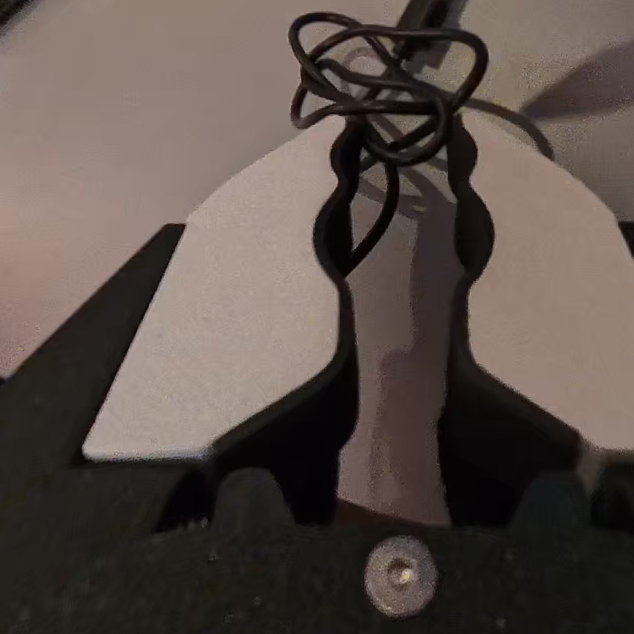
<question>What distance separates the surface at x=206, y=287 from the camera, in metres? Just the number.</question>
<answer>0.087</answer>
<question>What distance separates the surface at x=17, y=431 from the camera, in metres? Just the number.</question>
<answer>0.075</answer>
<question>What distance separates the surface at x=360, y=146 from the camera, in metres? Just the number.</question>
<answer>0.121</answer>
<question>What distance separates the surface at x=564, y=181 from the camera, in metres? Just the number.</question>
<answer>0.095</answer>
